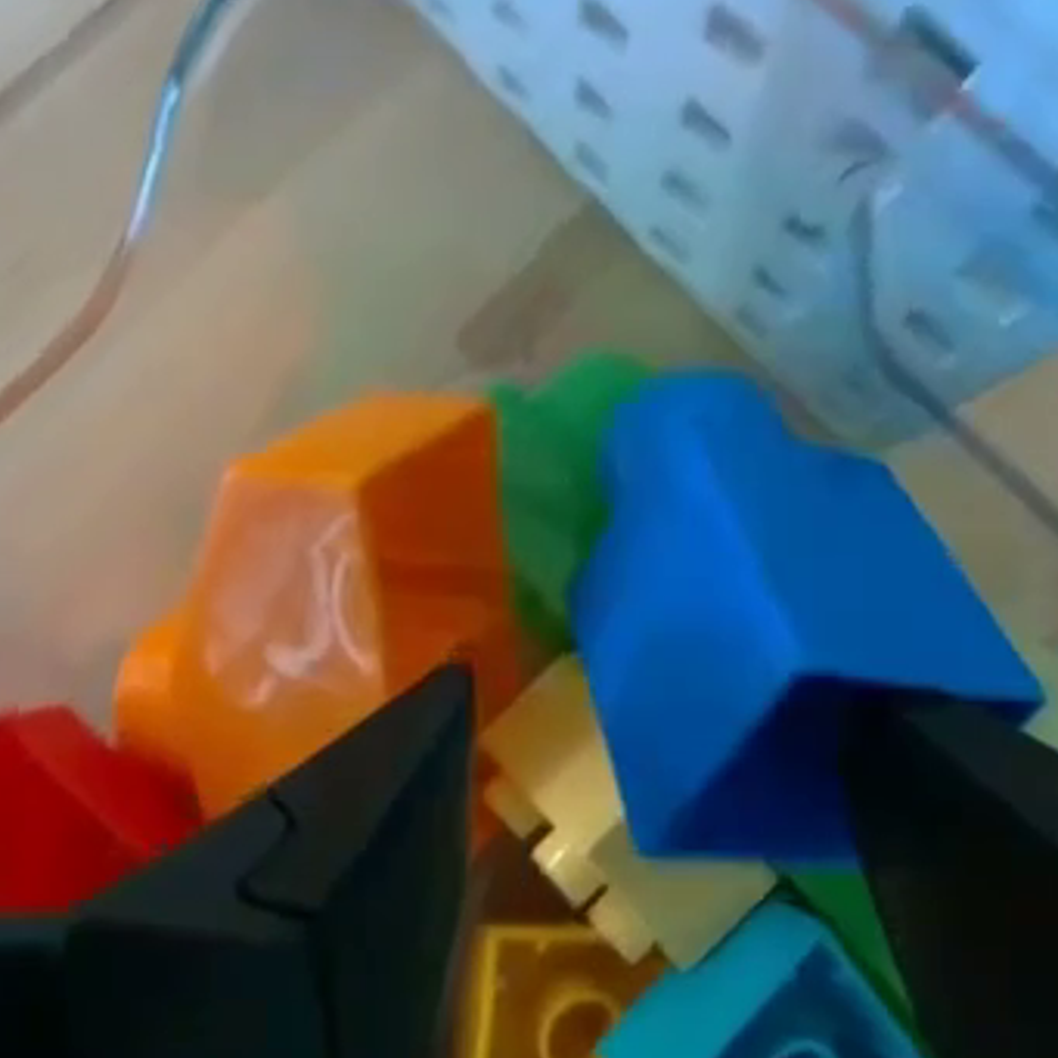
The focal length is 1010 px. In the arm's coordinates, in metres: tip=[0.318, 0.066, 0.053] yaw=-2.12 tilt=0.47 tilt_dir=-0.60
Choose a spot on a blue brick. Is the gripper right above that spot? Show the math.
Blue brick: pixel (767, 643)
Where the gripper would land: (666, 700)
Error right in the image ≈ 0.008 m
Error up in the image ≈ 0.006 m
Image right, in the arm's axes = (cos(yaw), sin(yaw)) = (cos(-2.12), sin(-2.12)) = (-0.522, -0.853)
Image up, in the arm's axes = (-sin(yaw), cos(yaw)) = (0.853, -0.522)
Move = error right × image right + error up × image up = 0.008 × (-0.522, -0.853) + 0.006 × (0.853, -0.522) = (0.001, -0.010) m
Goal = tip + move = (0.318, 0.066) + (0.001, -0.010) = (0.319, 0.056) m
Length of the move = √(0.001² + (-0.010)²) = 0.010 m
Lined up (within 0.02 m)? 0.010 < 0.02, so yes
